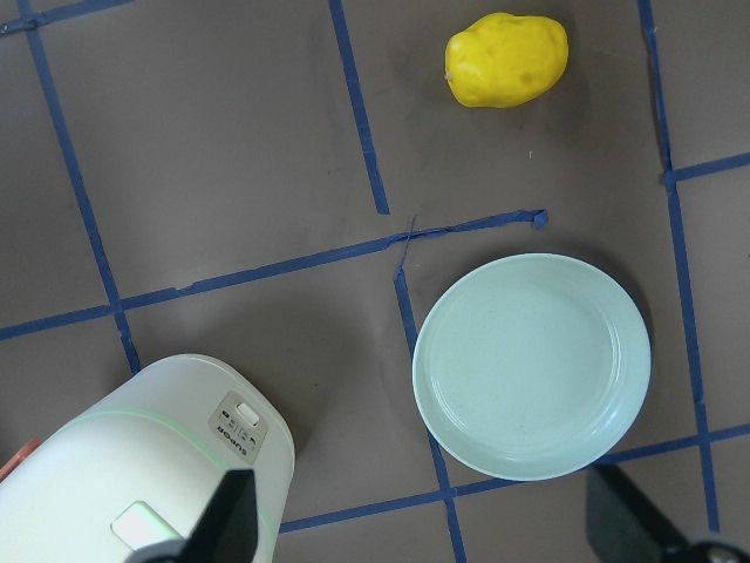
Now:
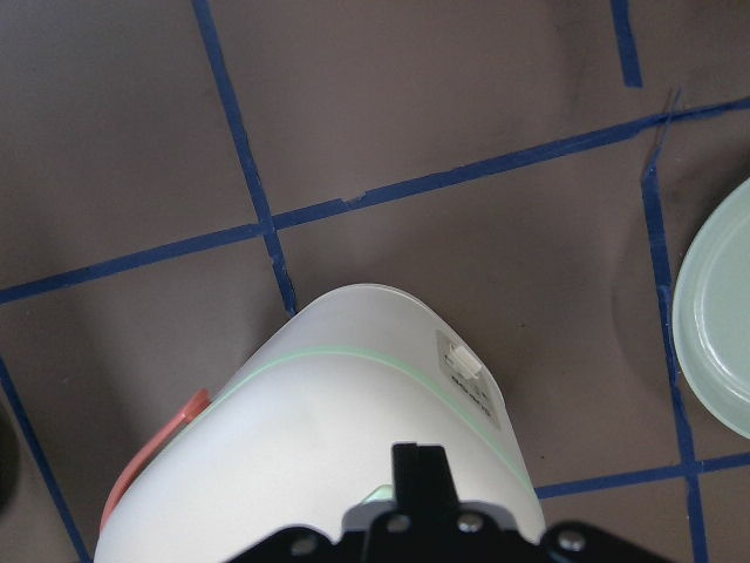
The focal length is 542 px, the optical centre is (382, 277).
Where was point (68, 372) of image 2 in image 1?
out of view
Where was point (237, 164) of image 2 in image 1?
[92, 260]
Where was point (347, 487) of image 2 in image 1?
[114, 501]
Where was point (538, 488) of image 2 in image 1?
[335, 513]
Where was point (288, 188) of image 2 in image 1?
[133, 278]
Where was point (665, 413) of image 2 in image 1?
[424, 451]
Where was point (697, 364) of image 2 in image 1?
[437, 413]
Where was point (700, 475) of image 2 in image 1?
[455, 499]
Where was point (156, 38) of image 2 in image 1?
[30, 165]
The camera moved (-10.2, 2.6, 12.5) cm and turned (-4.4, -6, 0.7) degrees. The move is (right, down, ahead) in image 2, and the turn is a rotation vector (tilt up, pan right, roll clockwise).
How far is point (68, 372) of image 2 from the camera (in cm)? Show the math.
Match in image 1: out of view, so can't triangulate
Estimated depth ~ 40.9 cm
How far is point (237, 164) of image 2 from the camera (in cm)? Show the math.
Match in image 1: (92, 260)
Lens distortion: small
Without the rotation = (92, 260) rotated by (4.4, 6, -0.7) degrees = (160, 223)
Disparity in x = 160 - 237 = -77 px
Pixels from centre = 160 - 382 = -222 px
Depth = (focal length * move right - pixels from centre * move ahead) / disparity = (542 * (-10.2) - (-222) * 12.5) / (-77) = (-5528.4 - (-2775)) / (-77) = -2753.4 / (-77) = 35.8 cm
